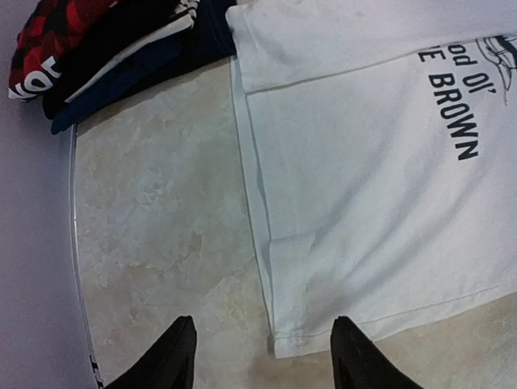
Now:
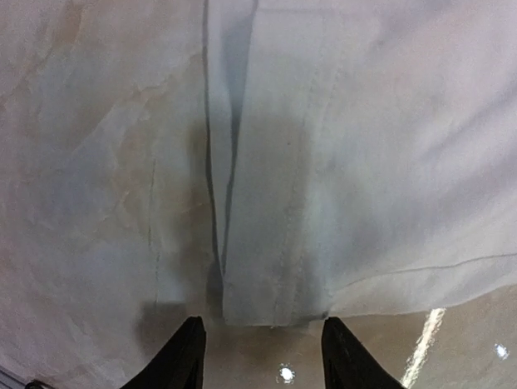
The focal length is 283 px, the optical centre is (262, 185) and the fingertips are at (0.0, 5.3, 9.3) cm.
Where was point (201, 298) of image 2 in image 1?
[265, 350]
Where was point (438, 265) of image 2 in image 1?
[365, 321]
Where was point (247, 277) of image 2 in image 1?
[282, 336]
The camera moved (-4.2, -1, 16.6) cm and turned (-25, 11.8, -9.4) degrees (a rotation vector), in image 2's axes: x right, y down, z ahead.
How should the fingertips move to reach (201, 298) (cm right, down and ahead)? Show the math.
In image 1: (265, 350)
Lens distortion: too large to triangulate
Depth ≈ 10.3 cm
Right of the camera ≈ -2.4 cm
Down from the camera ≈ 4.4 cm
Offset = (right, down, depth) − fingertips = (-2.4, 4.4, 10.3) − (0.0, 5.3, 9.3) = (-2.4, -0.9, 1.0) cm
Would closing now pinch that exact spot? maybe
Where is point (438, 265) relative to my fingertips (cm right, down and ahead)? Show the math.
In image 1: (365, 321)
Lens distortion: too large to triangulate
Depth ≈ 9.5 cm
Right of the camera ≈ 7.0 cm
Down from the camera ≈ 3.2 cm
Offset = (right, down, depth) − fingertips = (7.0, 3.2, 9.5) − (0.0, 5.3, 9.3) = (7.0, -2.1, 0.2) cm
Would closing now pinch that exact spot? no
